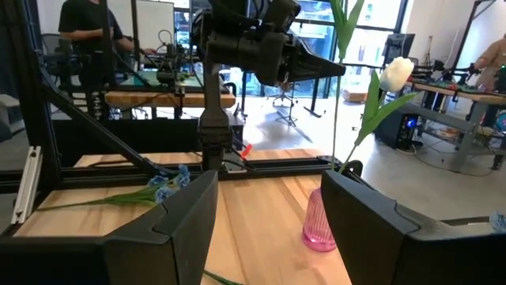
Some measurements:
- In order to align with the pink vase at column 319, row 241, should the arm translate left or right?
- The side of the gripper that the pink vase is on is the right.
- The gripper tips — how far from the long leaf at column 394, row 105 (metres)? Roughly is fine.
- The straight-line distance between the gripper tips and the long leaf at column 394, row 105 is 0.32 m.
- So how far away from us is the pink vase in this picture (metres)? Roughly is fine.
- In this image, the depth of the pink vase is roughly 0.45 m.
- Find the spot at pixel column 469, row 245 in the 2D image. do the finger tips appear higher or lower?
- In the 2D image, the finger tips appear higher than the spot at pixel column 469, row 245.
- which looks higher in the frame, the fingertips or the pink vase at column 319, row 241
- The fingertips are higher in the frame.
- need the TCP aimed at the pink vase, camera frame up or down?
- In image space, the end effector points at the pink vase after moving down.
